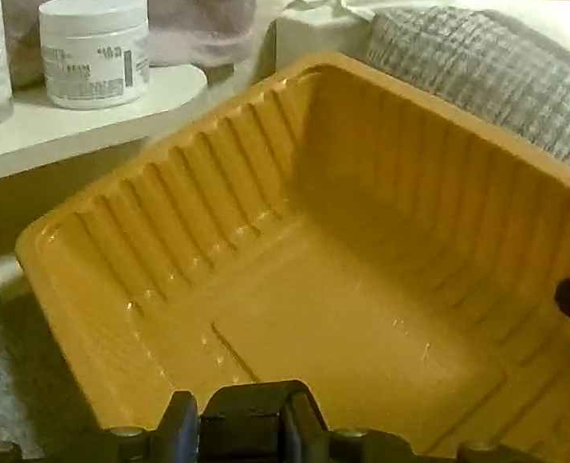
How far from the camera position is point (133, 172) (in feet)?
0.980

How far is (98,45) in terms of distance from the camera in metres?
0.290

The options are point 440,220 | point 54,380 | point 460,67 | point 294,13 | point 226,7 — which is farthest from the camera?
point 294,13

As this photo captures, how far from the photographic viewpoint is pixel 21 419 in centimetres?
24.5

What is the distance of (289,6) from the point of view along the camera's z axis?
1.567 feet

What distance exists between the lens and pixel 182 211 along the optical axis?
31.8 centimetres

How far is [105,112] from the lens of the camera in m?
0.307

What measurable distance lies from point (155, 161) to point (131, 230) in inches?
1.52

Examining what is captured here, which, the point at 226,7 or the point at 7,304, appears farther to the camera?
the point at 226,7

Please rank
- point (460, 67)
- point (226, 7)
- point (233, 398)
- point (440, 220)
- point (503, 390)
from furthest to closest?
point (226, 7) > point (460, 67) > point (440, 220) > point (503, 390) > point (233, 398)

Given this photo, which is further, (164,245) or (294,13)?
(294,13)

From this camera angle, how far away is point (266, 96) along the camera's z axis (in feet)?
1.074

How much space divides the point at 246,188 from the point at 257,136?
0.098 feet

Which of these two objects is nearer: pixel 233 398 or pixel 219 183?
pixel 233 398

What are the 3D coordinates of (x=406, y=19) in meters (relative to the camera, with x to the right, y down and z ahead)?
(0.083, -0.142, 0.376)

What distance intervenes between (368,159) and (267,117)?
61 millimetres

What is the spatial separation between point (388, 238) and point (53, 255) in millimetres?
175

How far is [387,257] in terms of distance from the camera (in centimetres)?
31.0

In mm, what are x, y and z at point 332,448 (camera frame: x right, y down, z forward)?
(9, 38, 101)

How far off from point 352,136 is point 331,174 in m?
0.030

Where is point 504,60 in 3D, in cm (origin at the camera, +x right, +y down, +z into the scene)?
(13.3, -10.3, 33.3)

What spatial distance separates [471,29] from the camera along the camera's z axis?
1.153ft
